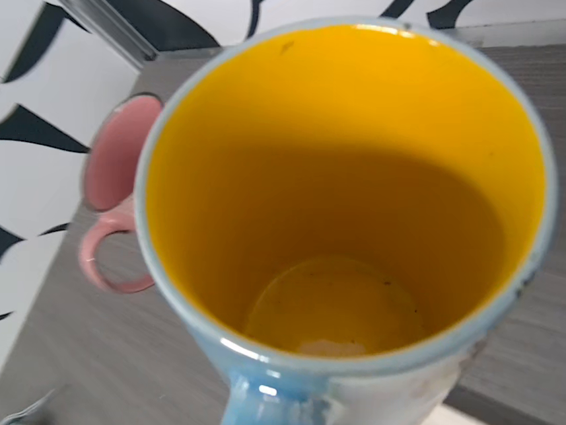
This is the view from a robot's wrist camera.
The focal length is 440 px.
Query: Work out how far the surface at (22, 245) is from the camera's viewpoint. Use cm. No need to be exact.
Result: 58
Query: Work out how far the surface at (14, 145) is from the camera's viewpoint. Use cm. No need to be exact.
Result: 55
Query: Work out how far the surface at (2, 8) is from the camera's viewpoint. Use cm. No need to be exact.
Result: 53
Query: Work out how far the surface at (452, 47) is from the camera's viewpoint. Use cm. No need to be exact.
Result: 9
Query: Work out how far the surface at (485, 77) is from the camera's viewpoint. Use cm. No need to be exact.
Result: 9
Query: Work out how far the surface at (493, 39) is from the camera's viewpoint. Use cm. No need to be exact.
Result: 35
